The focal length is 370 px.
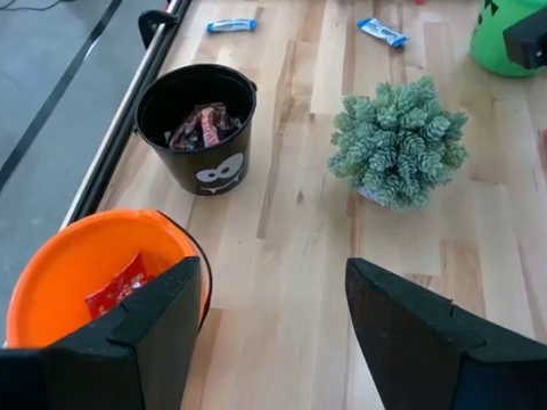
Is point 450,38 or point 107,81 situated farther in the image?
point 107,81

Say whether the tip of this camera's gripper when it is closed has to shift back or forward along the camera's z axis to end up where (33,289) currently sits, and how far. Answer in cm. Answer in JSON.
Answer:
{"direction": "forward", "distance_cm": 20.1}

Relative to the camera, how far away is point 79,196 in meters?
0.492

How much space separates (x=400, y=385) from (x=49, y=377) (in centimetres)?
7.1

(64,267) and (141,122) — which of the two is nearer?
(64,267)

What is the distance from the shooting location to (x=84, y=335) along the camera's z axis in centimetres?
5.9

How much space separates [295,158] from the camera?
532 mm

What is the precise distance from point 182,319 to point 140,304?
0.042 ft

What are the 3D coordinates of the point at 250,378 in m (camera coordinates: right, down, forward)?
(-0.025, 0.183, 0.386)

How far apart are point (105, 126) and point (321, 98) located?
1.474 metres

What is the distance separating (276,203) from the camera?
49.6 centimetres

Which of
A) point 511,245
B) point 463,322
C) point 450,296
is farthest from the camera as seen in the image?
point 511,245

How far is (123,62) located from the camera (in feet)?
6.575

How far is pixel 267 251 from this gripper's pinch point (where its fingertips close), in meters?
0.353

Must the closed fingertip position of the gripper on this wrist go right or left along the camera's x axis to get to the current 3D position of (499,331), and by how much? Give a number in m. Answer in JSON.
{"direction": "right", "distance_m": 0.039}

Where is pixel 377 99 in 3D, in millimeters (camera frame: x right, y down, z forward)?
(114, -116, 419)

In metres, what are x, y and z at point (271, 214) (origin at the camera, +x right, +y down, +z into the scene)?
(-0.004, 0.013, 0.487)

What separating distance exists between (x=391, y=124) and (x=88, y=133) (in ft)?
5.561

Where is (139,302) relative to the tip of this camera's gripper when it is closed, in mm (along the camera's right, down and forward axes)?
(-28, 0, -37)

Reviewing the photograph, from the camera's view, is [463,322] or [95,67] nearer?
[463,322]

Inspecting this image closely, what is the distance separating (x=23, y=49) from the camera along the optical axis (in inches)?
83.34

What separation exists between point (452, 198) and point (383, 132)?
6.68 inches

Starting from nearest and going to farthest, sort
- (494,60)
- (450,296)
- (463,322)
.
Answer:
(463,322)
(450,296)
(494,60)

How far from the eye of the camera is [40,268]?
0.317 meters

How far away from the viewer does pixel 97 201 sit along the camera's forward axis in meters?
0.499

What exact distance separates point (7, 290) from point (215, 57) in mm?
1271

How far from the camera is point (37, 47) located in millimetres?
2124
